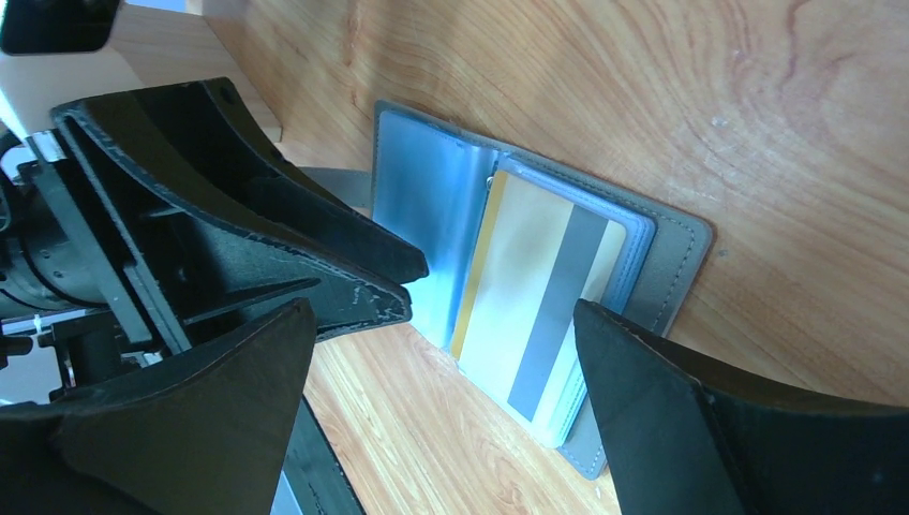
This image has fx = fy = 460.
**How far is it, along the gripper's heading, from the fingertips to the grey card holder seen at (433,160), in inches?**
2.9 in

